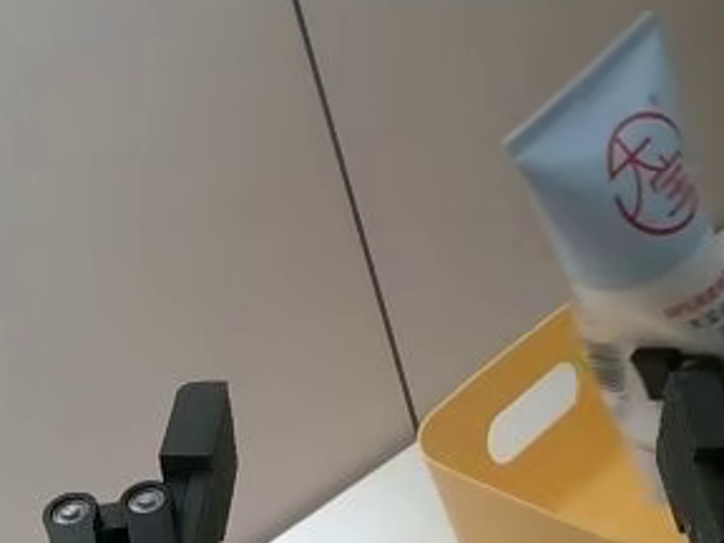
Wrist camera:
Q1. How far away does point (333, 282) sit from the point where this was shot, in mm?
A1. Maybe 612 millimetres.

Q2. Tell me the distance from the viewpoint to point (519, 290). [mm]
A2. Approximately 717 millimetres.

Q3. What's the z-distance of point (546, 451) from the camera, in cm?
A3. The camera is 57.7 centimetres from point (546, 451).

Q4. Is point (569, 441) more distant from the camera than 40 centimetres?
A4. Yes

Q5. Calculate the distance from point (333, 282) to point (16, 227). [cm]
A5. Estimated: 19.7 centimetres.

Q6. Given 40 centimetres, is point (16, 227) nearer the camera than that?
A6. No

